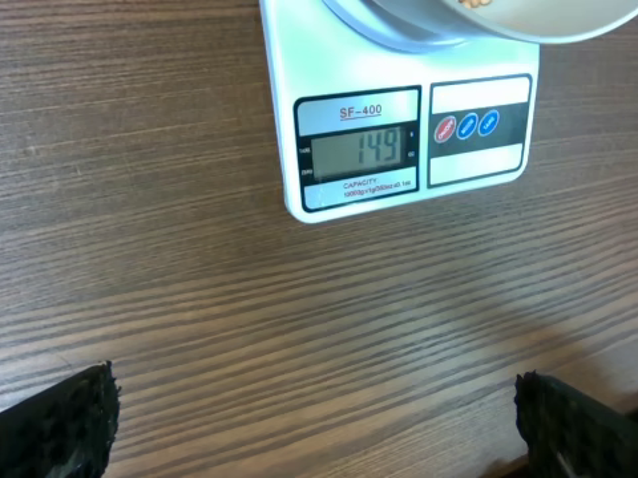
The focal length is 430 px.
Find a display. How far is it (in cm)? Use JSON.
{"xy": [367, 150], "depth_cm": 21.6}
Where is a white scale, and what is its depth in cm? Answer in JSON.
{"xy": [404, 100], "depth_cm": 21.3}
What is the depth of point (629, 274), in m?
0.35
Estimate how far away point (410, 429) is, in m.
0.30
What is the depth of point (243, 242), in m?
0.22
